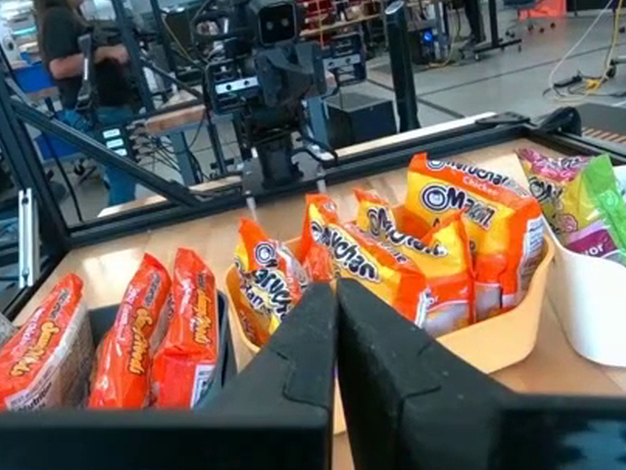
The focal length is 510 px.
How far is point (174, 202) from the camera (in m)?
0.786
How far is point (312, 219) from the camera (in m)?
0.371
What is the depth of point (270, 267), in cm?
33.4
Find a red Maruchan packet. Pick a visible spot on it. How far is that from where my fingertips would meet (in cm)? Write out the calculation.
Where the fingertips would meet: pixel (324, 313), depth: about 10.9 cm
Red Maruchan packet: pixel (186, 357), depth: about 27.5 cm
Forward = object depth - fingertip depth = 27.5 - 10.9 = 16.6 cm
Right of the fingertips: about -5.9 cm
Down from the fingertips: about 5.2 cm
Straight-line distance = sqrt(forward^2 + right^2 + down^2) = sqrt(16.6^2 + (-5.9)^2 + 5.2^2) = 18.4 cm
